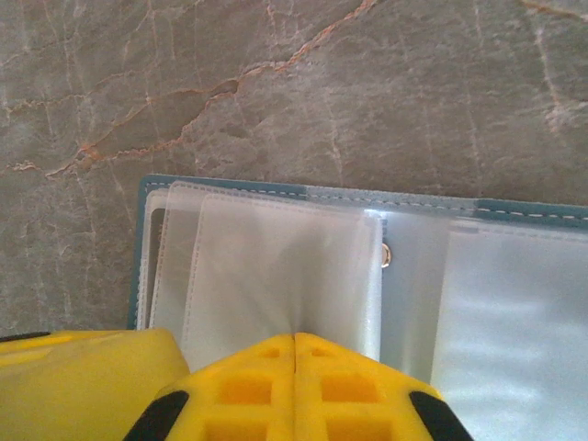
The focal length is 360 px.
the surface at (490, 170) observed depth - 8 cm
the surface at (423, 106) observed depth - 9 cm
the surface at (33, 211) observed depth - 15 cm
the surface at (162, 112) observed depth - 12 cm
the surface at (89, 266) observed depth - 14 cm
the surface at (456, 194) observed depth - 9 cm
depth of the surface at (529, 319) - 8 cm
